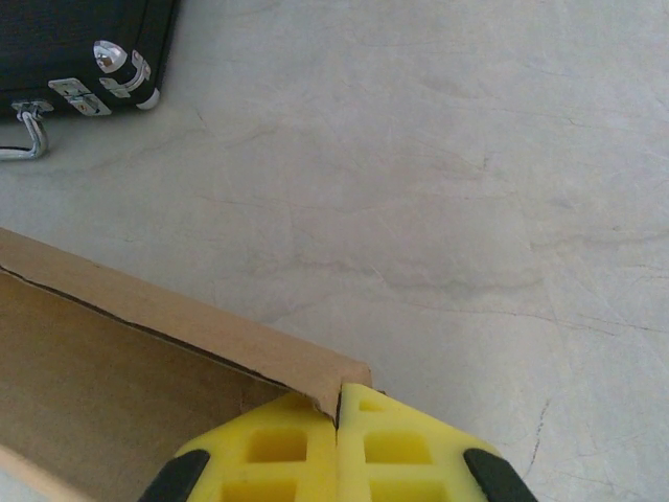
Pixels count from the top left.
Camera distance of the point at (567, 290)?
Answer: Estimated at 9.4 in.
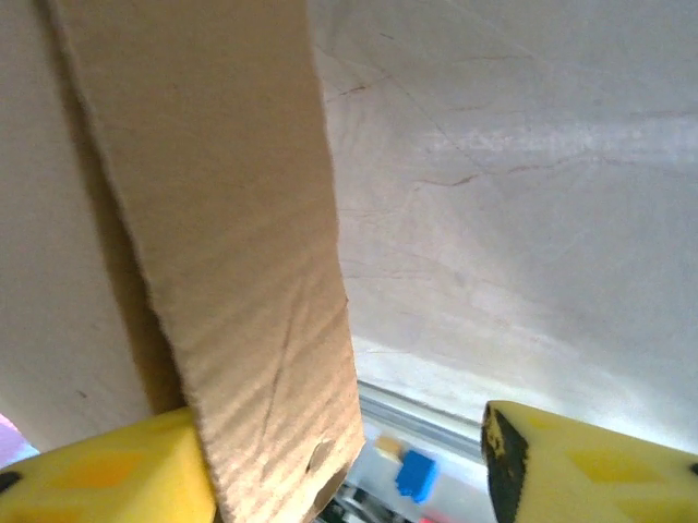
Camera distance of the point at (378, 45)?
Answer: Estimated at 5.7 in.
